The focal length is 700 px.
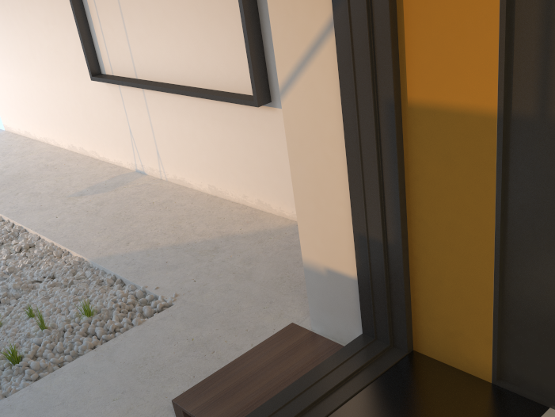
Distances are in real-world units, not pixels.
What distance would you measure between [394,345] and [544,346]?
2.15 ft

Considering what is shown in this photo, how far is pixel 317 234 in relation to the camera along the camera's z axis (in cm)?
302

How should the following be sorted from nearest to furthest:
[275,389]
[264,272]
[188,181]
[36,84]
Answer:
[275,389] → [264,272] → [188,181] → [36,84]

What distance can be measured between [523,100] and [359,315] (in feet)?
4.07

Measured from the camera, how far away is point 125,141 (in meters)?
5.73

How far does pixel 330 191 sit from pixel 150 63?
2555mm

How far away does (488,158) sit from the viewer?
225 centimetres

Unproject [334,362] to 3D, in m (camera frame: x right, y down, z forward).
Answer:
(0.23, 0.63, 2.82)

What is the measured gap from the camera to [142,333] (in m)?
3.49

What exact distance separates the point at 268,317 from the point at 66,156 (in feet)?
12.0

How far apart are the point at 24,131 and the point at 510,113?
6.05 meters

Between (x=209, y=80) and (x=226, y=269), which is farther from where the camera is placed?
(x=209, y=80)

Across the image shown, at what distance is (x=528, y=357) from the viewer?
2.44 m

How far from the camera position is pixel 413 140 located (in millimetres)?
2450

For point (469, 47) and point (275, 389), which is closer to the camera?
point (469, 47)

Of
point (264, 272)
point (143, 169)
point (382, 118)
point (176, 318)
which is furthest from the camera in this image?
point (143, 169)

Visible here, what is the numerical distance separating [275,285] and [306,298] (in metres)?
0.24

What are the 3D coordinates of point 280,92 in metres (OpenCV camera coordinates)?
(0.01, -0.46, 2.86)

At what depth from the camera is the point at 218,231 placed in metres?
4.49

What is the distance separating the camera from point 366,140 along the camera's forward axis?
255 cm

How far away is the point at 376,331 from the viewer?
2896mm

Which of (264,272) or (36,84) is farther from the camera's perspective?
(36,84)

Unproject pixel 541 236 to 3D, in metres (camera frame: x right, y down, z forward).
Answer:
(0.84, 0.09, 2.23)
